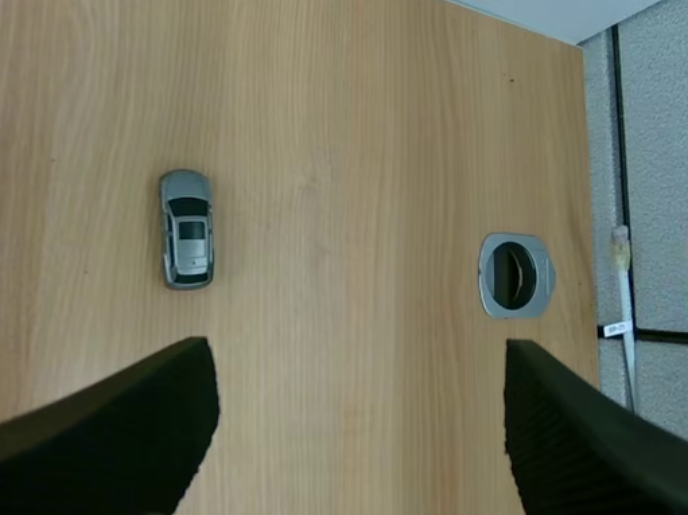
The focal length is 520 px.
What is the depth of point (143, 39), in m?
0.305
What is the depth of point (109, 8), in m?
0.297
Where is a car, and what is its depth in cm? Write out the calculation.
Position in the image: (183, 188)
Opposite edges: (185, 169), (189, 287)
Apparent span = sqrt((189 - 185)**2 + (287 - 169)**2) = 118 px
Actual span ~ 6.7 cm
Distance from the camera = focal length * actual span / apparent span = 520 * 6.7 / 118 = 29.5 cm
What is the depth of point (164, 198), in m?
0.287
